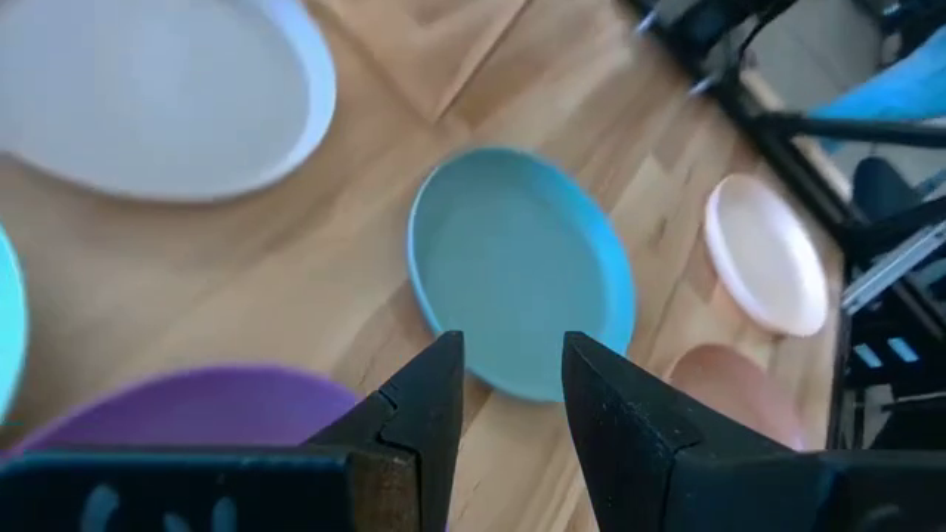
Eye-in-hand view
Would the purple plate at pixel column 222, row 405 get closer to the centre if the camera's view shifted left?
a. yes
b. no
a
Suppose the picture is shown in a mirror. Does the mint green plate at pixel column 11, row 275 then appear on the right?
a. no
b. yes
b
